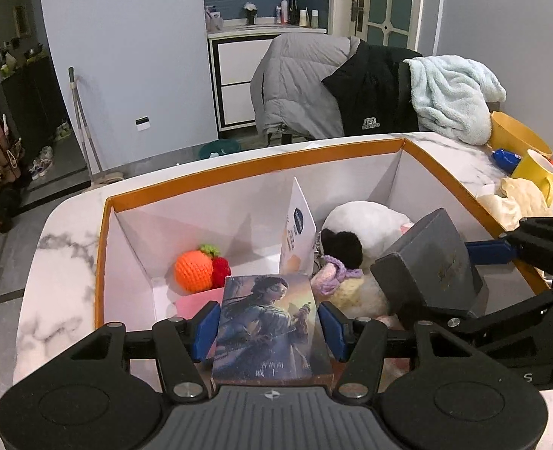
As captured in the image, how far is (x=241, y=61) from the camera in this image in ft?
5.06

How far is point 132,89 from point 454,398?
5.873ft

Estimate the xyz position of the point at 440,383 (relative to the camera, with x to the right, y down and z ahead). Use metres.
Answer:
(0.041, 0.039, 0.054)

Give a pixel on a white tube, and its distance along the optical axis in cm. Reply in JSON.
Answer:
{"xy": [297, 229], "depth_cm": 21.8}

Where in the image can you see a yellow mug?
(535, 172)

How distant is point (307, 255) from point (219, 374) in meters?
0.12

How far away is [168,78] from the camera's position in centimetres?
141.6

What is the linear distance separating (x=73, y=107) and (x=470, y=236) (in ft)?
5.97

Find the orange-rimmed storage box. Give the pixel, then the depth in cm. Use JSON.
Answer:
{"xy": [257, 165], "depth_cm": 23.1}

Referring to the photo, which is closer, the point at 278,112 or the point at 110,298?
the point at 110,298

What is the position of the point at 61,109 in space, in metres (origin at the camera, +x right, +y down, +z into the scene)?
(-2.493, -1.403, 2.371)

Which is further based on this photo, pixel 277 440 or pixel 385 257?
pixel 385 257

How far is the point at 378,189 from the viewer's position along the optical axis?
1.005ft

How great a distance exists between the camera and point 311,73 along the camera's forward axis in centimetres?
75.0

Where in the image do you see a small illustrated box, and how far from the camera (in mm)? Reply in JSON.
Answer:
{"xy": [271, 323], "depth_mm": 128}

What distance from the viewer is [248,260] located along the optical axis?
29.5 cm

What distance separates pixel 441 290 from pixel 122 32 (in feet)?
5.68

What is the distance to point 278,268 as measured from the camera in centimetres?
28.9

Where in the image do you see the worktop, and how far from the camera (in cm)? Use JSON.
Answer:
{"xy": [64, 233], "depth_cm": 33.1}

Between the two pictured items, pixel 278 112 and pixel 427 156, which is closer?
pixel 427 156

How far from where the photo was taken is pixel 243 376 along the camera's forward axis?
0.10 meters

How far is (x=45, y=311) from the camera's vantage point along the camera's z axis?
0.24 m
